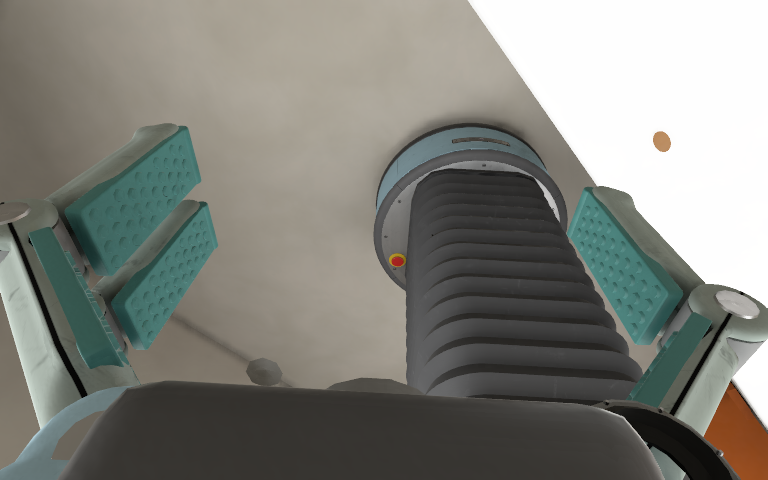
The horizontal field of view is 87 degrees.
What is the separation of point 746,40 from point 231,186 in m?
1.254

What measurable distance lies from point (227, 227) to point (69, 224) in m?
1.360

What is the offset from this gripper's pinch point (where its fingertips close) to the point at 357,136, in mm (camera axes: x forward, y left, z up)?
(1025, 78, 284)

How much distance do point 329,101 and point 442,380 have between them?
0.840 m

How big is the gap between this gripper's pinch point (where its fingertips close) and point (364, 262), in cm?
130.6

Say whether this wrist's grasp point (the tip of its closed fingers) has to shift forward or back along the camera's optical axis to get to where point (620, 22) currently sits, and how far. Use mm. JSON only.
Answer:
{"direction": "forward", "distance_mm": 81}

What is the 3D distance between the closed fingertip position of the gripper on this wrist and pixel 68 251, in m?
0.084

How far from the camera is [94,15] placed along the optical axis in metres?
0.999

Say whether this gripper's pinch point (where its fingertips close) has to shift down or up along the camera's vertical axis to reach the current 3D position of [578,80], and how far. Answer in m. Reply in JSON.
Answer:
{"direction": "up", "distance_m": 0.078}

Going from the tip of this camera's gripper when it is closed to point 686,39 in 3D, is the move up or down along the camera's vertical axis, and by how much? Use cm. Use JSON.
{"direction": "up", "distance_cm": 9.5}

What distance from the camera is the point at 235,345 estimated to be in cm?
173.6

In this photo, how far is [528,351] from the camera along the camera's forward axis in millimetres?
525

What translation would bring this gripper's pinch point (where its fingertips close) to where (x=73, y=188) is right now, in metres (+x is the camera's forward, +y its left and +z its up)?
(-0.045, 0.068, -0.002)

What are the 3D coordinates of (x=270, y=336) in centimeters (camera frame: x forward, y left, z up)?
(169.1, 47.6, -40.4)

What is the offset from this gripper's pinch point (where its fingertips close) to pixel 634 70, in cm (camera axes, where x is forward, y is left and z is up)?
(9.5, -13.9, 8.2)

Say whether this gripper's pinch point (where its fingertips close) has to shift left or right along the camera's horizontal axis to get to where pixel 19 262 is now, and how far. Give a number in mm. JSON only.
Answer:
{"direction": "left", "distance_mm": 64}

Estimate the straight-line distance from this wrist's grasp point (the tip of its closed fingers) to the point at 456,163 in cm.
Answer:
83.3

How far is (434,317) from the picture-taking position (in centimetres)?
61.2

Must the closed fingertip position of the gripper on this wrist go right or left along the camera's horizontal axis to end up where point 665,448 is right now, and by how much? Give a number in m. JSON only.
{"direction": "right", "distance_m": 0.030}

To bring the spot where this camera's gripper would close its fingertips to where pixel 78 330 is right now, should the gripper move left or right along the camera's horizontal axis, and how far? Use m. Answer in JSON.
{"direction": "left", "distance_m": 0.045}
